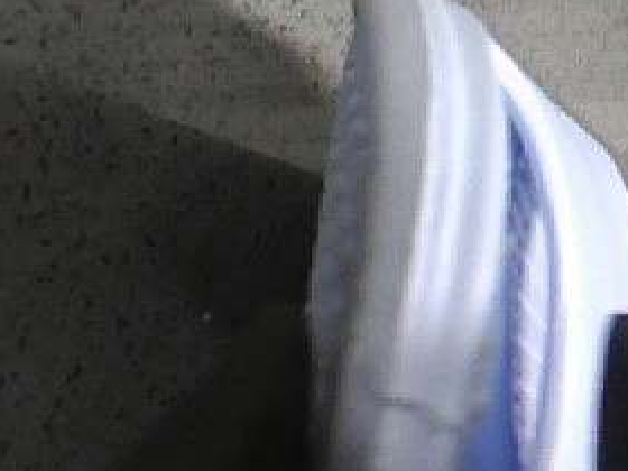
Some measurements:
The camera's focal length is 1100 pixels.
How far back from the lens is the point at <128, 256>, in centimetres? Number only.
22.9
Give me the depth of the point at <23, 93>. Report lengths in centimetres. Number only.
20.4
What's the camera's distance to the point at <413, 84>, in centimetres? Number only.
11.4
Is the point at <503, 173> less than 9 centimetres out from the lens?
No
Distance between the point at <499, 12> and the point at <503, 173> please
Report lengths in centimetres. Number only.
28.8
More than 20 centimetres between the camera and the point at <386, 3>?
No
